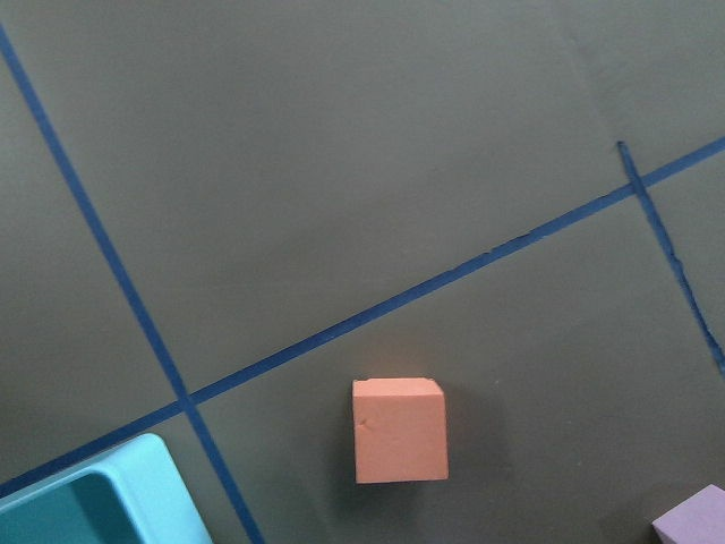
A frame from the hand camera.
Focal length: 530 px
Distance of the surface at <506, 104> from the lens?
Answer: About 42.0 centimeters from the camera.
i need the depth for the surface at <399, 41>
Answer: Estimated at 41.6 centimeters.
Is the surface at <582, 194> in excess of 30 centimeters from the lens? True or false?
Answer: true
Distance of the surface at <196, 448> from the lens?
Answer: The surface at <196, 448> sits about 41.2 centimeters away.
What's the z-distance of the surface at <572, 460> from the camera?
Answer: Around 42.2 centimeters.
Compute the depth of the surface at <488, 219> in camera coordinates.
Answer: 41.9 centimeters.
